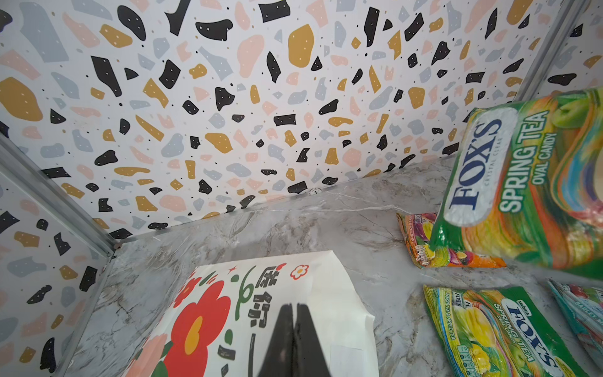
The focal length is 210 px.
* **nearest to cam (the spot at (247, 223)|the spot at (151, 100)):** the spot at (151, 100)
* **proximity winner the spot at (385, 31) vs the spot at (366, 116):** the spot at (385, 31)
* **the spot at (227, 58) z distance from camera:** 39.6 cm
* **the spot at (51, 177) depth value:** 44.2 cm
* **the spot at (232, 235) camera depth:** 52.6 cm
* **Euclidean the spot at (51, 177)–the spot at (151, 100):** 27.5 cm
